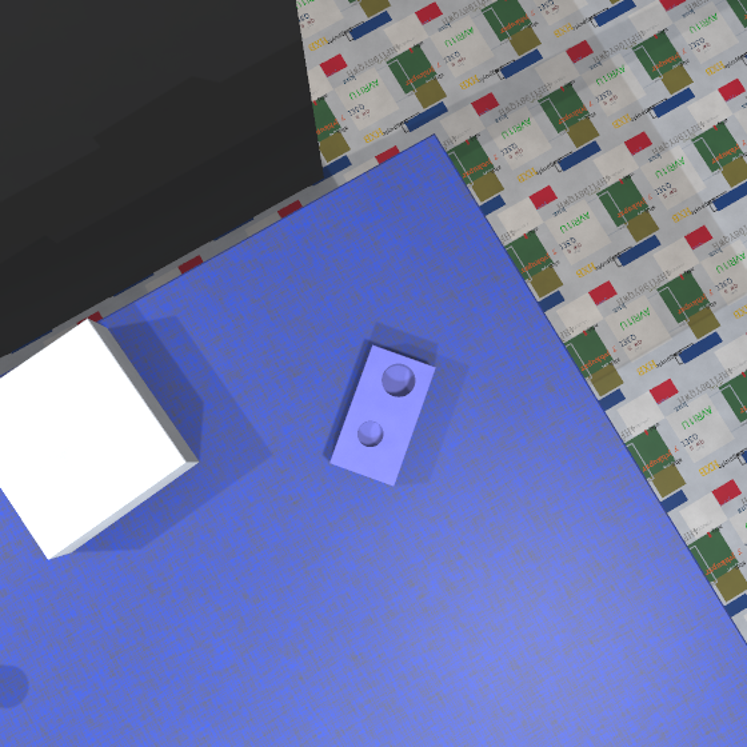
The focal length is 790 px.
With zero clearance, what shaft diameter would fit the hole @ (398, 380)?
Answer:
about 2.8 centimeters
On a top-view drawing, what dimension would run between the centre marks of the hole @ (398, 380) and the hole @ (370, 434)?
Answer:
about 5.0 centimeters
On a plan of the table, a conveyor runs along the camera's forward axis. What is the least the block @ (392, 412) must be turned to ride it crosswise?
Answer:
about 70°
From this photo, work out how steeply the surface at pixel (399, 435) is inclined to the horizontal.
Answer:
about 0°
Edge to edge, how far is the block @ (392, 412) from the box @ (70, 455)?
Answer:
about 11.1 centimeters
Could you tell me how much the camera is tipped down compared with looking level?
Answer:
about 84°
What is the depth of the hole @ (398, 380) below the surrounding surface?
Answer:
about 1.4 centimeters
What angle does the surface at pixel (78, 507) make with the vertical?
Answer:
about 90°
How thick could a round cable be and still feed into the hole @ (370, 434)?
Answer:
about 2.2 centimeters
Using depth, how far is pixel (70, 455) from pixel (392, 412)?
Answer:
about 25.8 centimeters
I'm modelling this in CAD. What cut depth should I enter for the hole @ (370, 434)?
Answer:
about 0.8 centimeters
